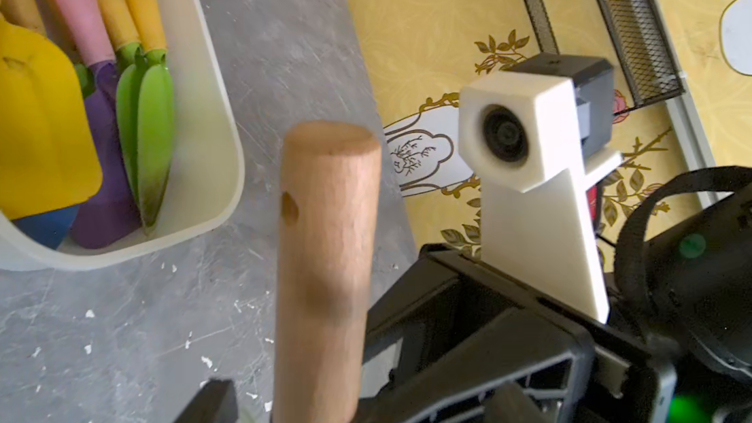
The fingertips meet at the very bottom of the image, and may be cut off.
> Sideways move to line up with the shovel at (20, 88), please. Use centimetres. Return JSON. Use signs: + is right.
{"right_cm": -15.7}
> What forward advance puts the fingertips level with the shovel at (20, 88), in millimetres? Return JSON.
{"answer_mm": 143}
